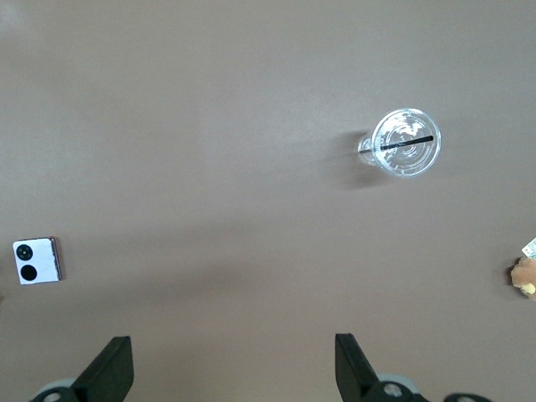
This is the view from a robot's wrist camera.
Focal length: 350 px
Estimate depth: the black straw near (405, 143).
About 482 millimeters from the camera.
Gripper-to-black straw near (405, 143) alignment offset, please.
Shift 223 millimeters to the right and 122 millimeters up.
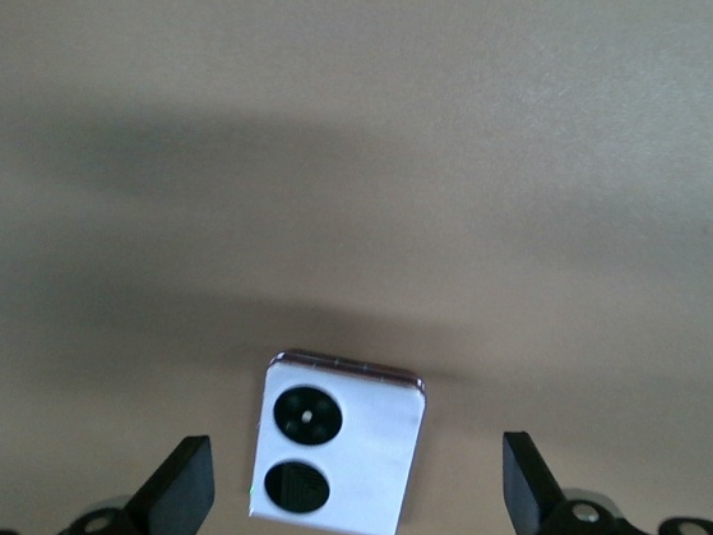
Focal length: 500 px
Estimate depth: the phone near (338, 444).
About 219 millimeters from the camera.
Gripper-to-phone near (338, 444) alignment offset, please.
Shift 12 millimeters to the left and 28 millimeters down.
